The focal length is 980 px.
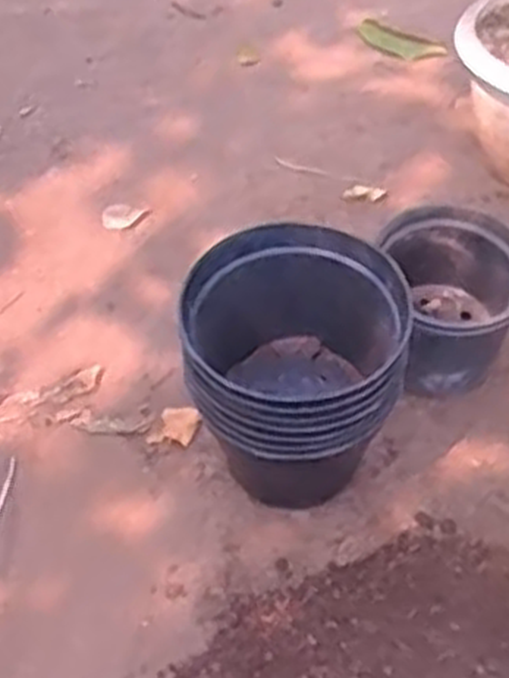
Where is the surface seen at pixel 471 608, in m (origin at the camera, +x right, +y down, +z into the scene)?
(0.161, 0.199, 0.740)

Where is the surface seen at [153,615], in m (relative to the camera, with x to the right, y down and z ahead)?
(-0.080, 0.218, 0.791)

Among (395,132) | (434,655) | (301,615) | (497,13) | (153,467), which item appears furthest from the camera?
(395,132)

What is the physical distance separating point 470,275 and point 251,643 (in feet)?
1.269

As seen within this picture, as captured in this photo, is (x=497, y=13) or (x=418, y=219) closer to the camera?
(x=418, y=219)

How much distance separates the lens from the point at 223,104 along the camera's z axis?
1.157m

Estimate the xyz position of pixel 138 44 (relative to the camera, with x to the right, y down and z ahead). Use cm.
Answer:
(-14.7, -37.3, 122.0)

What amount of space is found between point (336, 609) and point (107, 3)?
861mm

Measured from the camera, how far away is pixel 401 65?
3.910 ft

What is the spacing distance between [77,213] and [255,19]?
1.308 ft

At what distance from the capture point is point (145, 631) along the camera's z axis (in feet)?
2.572

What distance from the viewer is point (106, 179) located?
1.084m

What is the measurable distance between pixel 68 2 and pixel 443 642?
0.936 metres

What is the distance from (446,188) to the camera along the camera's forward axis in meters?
1.068

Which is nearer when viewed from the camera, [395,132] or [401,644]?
[401,644]

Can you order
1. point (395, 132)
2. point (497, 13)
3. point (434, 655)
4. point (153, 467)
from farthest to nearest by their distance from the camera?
point (395, 132) → point (497, 13) → point (153, 467) → point (434, 655)

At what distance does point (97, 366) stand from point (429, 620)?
38.7 centimetres

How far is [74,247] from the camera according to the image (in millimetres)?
1022

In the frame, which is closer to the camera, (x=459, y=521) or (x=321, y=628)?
(x=321, y=628)

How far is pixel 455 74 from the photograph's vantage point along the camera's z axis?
3.855 ft

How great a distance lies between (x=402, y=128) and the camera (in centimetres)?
113.2

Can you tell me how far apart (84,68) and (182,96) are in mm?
129

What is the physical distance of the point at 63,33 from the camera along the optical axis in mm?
1224
